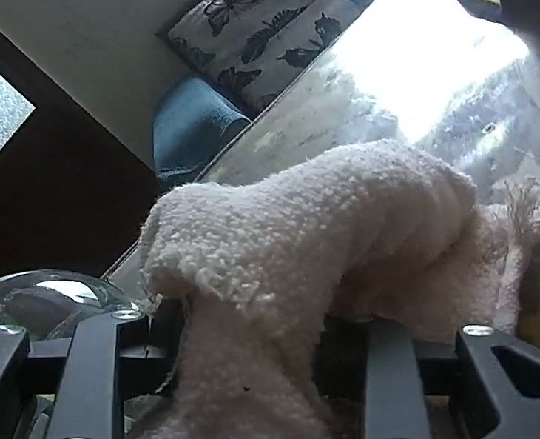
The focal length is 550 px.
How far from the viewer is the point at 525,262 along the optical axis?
0.440 ft

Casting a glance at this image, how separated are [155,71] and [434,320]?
5.794ft

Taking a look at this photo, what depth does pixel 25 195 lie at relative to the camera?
1.98 m

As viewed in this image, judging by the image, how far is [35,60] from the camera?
165.3 centimetres

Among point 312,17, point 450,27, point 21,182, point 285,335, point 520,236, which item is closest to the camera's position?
point 285,335

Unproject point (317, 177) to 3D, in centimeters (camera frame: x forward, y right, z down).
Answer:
(10.7, 0.9, -0.8)

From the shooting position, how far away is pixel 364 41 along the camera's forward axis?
36.9cm

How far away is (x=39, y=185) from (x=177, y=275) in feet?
6.78

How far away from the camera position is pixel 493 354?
0.08 metres

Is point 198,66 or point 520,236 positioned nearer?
point 520,236

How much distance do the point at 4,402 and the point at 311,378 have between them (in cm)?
5.1

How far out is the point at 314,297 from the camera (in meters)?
0.10

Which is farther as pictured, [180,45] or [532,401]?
[180,45]

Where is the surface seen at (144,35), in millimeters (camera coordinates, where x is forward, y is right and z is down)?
(1703, -410, -599)

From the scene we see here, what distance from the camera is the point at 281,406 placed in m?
0.09

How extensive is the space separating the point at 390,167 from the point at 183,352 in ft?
0.18

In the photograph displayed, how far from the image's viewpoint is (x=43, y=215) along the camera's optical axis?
2.01 metres

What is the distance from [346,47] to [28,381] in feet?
1.16

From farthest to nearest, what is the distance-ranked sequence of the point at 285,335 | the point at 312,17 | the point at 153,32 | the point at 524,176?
the point at 153,32 → the point at 312,17 → the point at 524,176 → the point at 285,335

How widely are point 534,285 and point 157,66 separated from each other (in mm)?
1746

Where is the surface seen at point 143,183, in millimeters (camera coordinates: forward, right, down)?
(1918, -450, -123)

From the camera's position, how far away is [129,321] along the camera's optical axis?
0.310 ft

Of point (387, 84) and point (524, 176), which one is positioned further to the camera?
point (387, 84)
